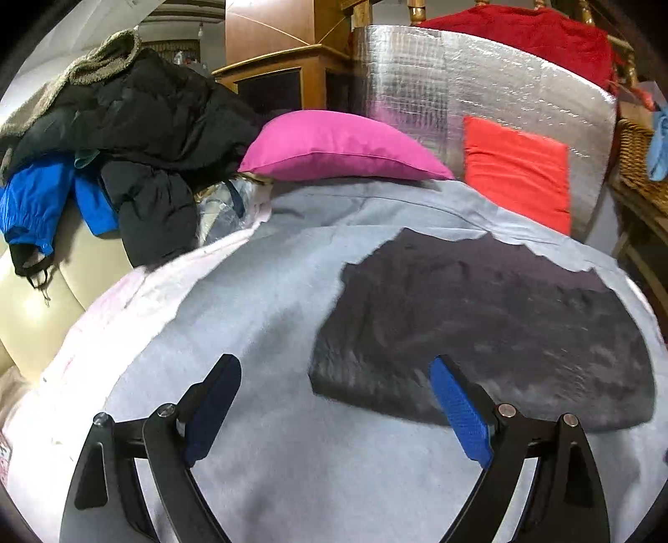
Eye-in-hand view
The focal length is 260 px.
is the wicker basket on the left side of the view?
No, the wicker basket is on the right side.
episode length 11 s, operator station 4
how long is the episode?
The episode is 11 s long.
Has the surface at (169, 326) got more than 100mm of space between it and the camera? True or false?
true
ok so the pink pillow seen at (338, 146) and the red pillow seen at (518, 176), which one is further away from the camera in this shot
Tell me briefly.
Probably the red pillow.
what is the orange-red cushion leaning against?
It's leaning against the shiny silver panel at the head of the bed.
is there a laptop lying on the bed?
No, there's no laptop on the bed.
